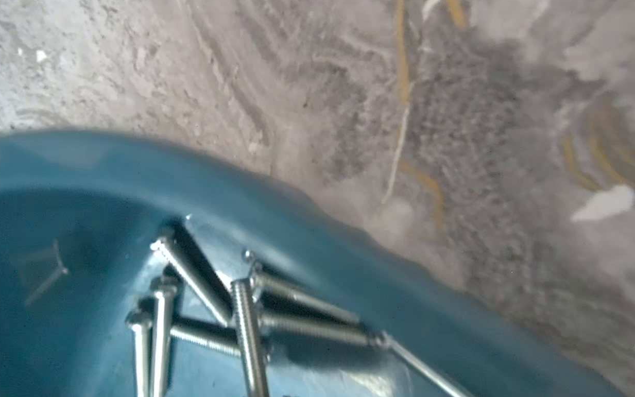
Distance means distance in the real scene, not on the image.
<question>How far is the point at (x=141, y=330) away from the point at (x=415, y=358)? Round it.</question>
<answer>8 centimeters</answer>
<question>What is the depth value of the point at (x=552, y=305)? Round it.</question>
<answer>10 centimeters</answer>
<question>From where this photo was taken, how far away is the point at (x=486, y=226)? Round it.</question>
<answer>10 centimeters</answer>
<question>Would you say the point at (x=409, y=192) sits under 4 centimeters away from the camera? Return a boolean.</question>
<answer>false</answer>
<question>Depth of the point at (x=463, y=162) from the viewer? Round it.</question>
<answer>10 centimeters</answer>
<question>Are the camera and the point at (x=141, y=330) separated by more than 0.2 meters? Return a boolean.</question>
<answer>false</answer>
